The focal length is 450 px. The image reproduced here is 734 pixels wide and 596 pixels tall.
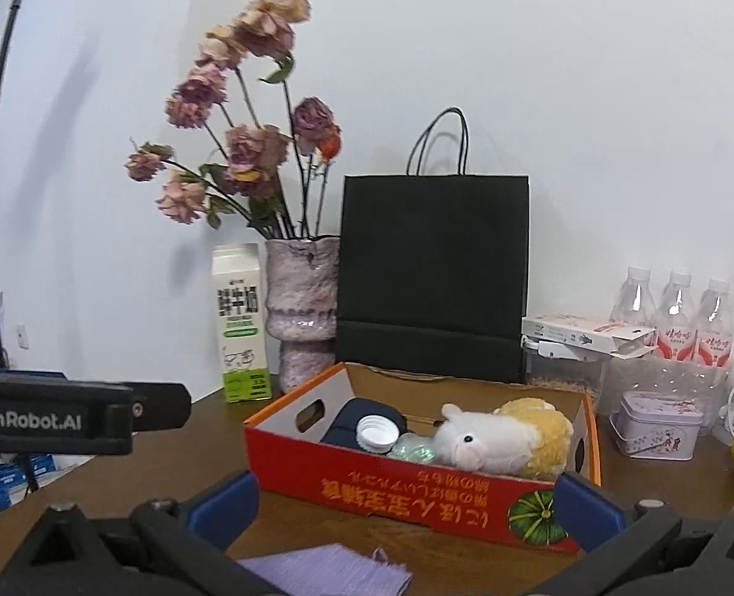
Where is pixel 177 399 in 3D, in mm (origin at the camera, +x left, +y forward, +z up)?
(76, 167, -38)

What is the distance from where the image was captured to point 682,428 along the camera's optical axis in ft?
1.426

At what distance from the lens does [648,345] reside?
478 mm

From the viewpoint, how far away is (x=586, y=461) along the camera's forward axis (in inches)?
13.86

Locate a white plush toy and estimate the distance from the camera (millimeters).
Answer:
(486, 446), 333 millimeters

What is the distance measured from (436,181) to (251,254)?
29.3cm

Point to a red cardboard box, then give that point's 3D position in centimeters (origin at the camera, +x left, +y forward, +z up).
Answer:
[425,492], at (-4.7, 34.8, -16.0)

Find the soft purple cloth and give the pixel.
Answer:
(334,568)

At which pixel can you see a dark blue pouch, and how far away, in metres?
[349,419], 0.469 metres

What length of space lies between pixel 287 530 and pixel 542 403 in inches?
10.46

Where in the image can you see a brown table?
[681,513]

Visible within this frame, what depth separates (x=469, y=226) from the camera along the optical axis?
0.541 m

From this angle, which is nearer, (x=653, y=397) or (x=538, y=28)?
(x=653, y=397)

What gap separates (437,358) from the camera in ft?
1.892

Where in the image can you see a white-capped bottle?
(379,434)

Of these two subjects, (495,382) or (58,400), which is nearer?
(58,400)

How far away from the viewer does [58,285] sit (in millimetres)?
1129

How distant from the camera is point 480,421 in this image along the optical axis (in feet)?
1.148

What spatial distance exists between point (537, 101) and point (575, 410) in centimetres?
43.6

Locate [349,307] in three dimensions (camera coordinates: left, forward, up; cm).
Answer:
(2.3, 62.4, -1.3)

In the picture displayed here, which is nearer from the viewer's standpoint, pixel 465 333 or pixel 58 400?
pixel 58 400

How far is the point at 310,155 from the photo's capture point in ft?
1.825

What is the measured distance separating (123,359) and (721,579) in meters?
1.198
